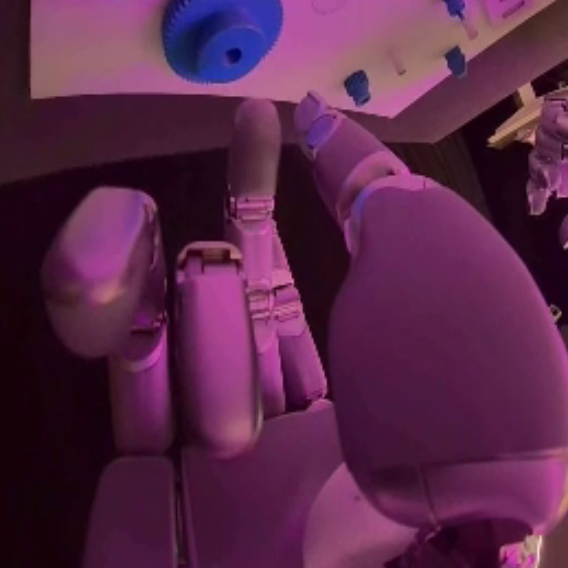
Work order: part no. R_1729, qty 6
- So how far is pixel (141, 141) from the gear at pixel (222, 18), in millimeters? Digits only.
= 114
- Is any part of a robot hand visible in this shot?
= Yes, a robot hand fills much of the frame.
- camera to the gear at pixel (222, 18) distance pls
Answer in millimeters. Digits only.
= 102
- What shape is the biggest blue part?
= Round, with a toothed rim
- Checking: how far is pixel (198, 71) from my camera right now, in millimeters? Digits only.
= 120
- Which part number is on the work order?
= R_1729
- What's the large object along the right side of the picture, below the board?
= The robot hand's thumb
